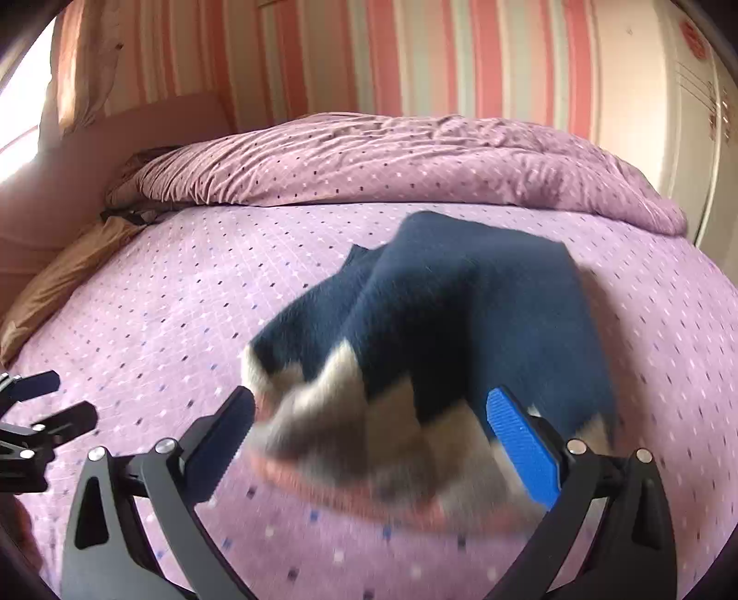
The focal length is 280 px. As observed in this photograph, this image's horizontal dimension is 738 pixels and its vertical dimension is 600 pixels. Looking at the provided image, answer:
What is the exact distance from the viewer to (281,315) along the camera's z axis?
215 mm

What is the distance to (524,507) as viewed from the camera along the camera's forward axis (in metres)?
0.11

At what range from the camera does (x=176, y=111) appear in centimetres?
101.9

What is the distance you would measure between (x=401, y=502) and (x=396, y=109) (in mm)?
1578

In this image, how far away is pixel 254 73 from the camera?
3.872ft

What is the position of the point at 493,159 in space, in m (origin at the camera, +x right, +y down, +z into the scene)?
(0.270, -0.314, 0.521)

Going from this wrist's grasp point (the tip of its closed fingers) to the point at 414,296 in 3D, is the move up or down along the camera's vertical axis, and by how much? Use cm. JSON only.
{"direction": "up", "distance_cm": 4.1}

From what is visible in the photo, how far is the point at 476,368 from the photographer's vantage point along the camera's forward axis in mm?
166

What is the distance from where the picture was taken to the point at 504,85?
3.258 ft

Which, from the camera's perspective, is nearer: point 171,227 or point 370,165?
point 370,165

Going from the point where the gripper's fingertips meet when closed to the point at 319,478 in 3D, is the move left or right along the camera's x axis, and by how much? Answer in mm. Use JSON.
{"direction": "left", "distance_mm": 27}

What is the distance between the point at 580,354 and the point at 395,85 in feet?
4.99

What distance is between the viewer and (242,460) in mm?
186

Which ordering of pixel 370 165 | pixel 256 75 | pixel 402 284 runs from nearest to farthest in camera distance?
pixel 402 284 → pixel 370 165 → pixel 256 75

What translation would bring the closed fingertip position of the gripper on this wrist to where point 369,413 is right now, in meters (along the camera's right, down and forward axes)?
(-0.001, 0.017, 0.002)

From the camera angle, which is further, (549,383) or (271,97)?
(271,97)

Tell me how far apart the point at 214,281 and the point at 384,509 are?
0.40 meters

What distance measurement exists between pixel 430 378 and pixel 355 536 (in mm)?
121

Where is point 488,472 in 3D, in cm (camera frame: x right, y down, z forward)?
(6.5, 9.2, 12.5)

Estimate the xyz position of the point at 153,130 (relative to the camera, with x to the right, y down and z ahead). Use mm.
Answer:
(-1077, -864, 910)

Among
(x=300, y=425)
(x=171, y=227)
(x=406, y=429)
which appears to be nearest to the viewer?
(x=300, y=425)

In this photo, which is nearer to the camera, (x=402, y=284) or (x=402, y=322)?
(x=402, y=322)

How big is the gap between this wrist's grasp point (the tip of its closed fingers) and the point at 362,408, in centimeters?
1.4

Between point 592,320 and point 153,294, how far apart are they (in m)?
0.60

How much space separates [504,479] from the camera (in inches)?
4.71

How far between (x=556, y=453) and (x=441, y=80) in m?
1.57

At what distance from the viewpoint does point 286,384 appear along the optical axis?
166 mm
